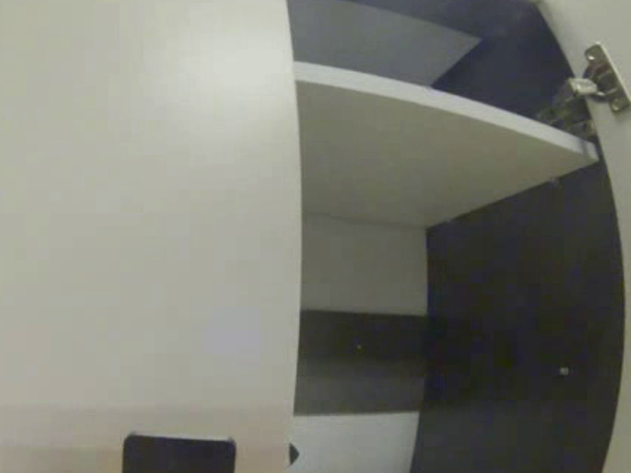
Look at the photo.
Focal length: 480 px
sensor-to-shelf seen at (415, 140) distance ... 301 mm
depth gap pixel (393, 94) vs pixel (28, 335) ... 111 mm
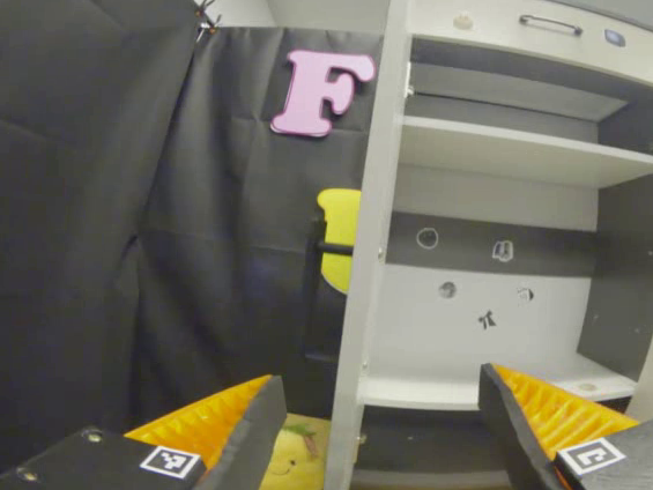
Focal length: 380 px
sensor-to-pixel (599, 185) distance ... 626 mm
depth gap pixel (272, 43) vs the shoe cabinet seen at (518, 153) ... 540 mm
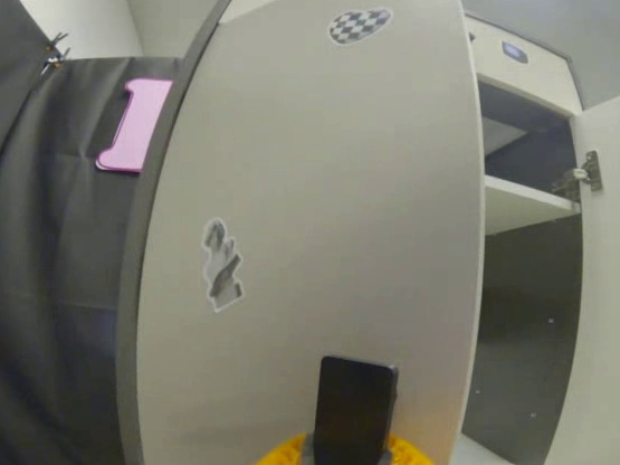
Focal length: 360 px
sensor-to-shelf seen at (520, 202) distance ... 359 mm
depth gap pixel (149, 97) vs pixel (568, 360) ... 450 mm
